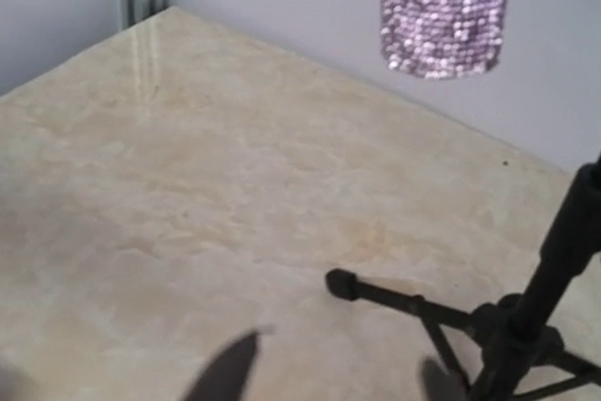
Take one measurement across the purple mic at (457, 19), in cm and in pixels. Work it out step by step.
Physical span ≈ 3.4 cm
Edge pixels: (383, 19), (503, 19)
Span in pixels = 503 − 383 = 120 px
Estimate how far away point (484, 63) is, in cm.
18.1
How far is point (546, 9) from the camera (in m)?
0.411
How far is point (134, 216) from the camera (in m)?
0.408
